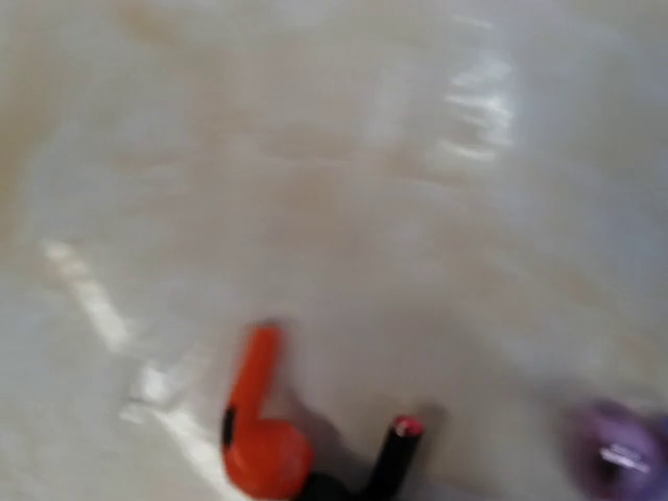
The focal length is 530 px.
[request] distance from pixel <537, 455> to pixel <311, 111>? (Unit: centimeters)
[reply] about 8.1 cm
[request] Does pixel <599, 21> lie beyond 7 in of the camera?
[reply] no
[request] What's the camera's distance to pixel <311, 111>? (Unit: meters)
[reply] about 0.104 m
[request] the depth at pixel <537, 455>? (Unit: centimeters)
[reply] about 9.6 cm
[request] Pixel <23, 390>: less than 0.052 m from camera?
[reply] no
